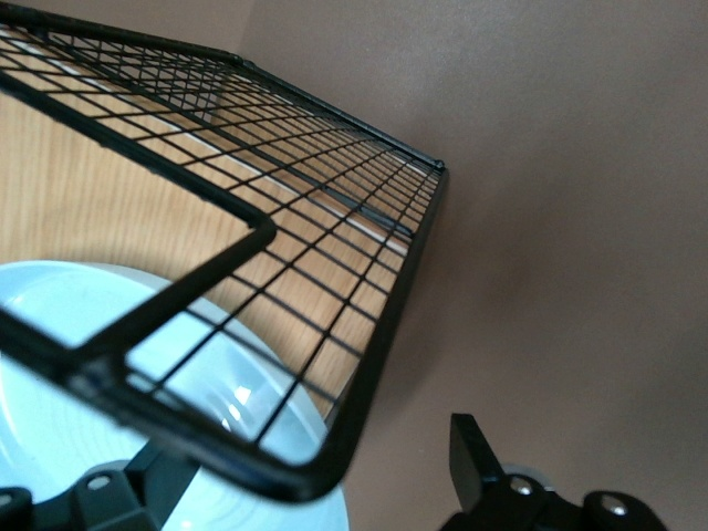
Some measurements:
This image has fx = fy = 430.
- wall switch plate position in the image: No wall switch plate visible.
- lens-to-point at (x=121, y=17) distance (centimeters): 29.0
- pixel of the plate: (x=44, y=444)
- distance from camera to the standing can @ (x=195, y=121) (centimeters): Not in this picture.
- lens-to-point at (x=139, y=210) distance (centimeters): 14.5
